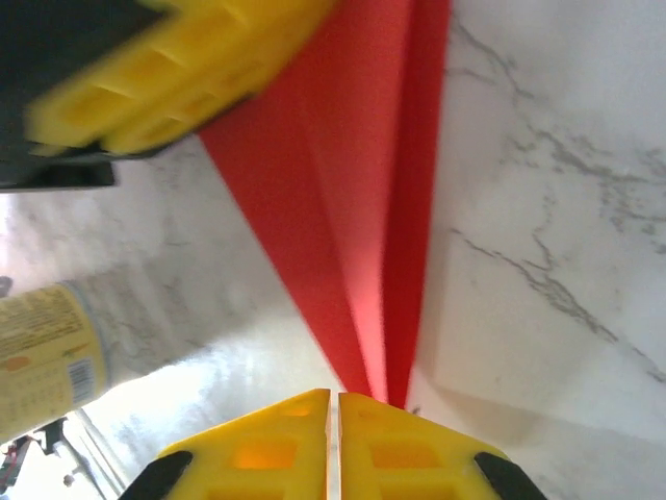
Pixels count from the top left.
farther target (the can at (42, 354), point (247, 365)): The can at (42, 354).
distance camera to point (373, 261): 3.8 inches.
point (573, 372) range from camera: 2.9 inches.
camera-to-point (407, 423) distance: 2.9 inches.
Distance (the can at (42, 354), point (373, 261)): 7.6 inches.
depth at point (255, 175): 4.5 inches.
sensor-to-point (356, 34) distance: 3.3 inches.
